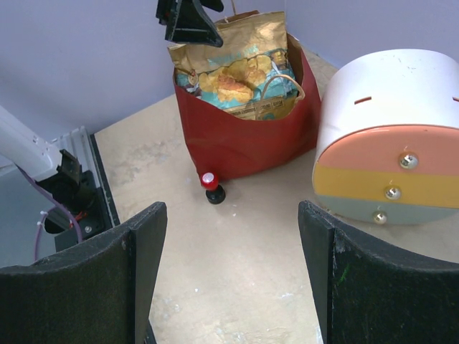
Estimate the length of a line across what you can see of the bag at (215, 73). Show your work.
Physical size: about 19.9 cm
Edges: (176, 81), (287, 61)
Size in the image = sqrt((287 - 176)^2 + (81 - 61)^2) = 113 px
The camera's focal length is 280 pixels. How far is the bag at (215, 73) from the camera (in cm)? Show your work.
Depth = focal length * physical size / size in the image = 280 * 19.9 / 113 = 49.3 cm
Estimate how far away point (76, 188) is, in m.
0.604
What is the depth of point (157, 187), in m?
0.677
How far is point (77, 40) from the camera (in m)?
0.692
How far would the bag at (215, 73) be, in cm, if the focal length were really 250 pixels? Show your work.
Depth = focal length * physical size / size in the image = 250 * 19.9 / 113 = 44.0 cm
